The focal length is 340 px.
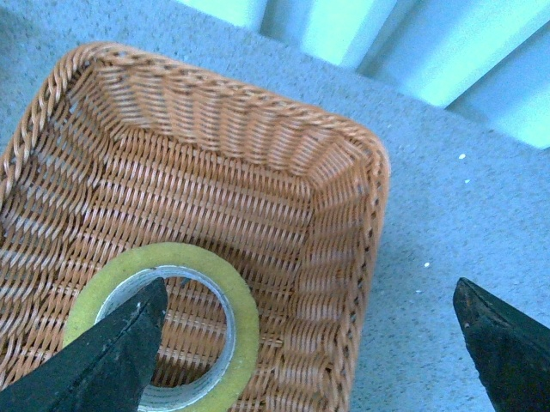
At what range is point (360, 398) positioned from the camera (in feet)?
0.88

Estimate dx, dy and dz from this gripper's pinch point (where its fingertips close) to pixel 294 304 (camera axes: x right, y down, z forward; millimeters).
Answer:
(7, 50, 162)

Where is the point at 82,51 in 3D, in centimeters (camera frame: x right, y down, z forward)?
(-13.2, -10.9, 23.2)

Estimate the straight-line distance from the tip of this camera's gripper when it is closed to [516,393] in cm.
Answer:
5.7

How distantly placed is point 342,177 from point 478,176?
0.574 ft

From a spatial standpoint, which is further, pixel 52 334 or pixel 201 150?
pixel 201 150

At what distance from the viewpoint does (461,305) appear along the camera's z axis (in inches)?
3.87

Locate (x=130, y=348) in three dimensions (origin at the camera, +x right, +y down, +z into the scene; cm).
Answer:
(-3.5, 3.4, 8.2)

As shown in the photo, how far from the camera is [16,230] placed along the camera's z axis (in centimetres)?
21.3

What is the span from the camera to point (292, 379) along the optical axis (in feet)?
0.77

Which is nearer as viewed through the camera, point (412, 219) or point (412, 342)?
point (412, 342)

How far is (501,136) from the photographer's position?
0.37 metres

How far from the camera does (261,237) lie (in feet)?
0.91

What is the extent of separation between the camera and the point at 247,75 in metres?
0.33

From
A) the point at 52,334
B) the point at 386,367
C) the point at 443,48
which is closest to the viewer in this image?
the point at 52,334

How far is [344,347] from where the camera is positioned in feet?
0.70

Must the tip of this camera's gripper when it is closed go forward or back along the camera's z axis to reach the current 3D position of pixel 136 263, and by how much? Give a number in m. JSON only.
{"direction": "forward", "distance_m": 0.105}

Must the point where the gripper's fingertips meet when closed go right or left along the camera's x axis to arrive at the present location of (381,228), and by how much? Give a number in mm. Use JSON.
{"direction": "right", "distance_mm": 66}

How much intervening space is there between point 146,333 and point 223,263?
0.408ft

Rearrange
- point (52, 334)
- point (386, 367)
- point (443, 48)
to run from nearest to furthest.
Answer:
point (52, 334) → point (386, 367) → point (443, 48)

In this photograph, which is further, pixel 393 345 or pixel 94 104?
pixel 393 345

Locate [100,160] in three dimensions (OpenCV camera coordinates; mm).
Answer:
(-136, -39, 266)

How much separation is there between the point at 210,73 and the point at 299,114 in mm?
71

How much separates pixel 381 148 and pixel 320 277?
0.346ft

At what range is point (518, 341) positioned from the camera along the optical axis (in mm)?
78

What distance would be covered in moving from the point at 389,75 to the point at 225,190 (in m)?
0.23

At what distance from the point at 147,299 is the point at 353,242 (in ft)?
0.57
